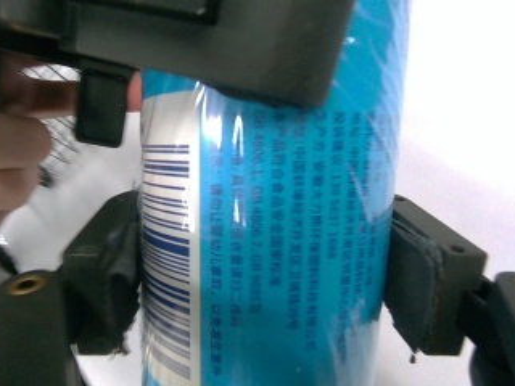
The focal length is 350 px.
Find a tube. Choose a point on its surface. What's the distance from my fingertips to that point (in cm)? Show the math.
Where the fingertips would meet: at (250, 213), depth ~ 11.2 cm
Tube: at (285, 242), depth ~ 6.4 cm
Ahead = object depth - fingertip depth = 6.4 - 11.2 = -4.8 cm
Right of the fingertips ~ 0.3 cm
Down from the fingertips ~ 0.2 cm
Straight-line distance = sqrt(ahead**2 + right**2 + down**2) = sqrt((-4.8)**2 + 0.3**2 + 0.2**2) = 4.8 cm
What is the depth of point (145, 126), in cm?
7.3
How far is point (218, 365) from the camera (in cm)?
6.8
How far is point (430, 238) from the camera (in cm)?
7.2
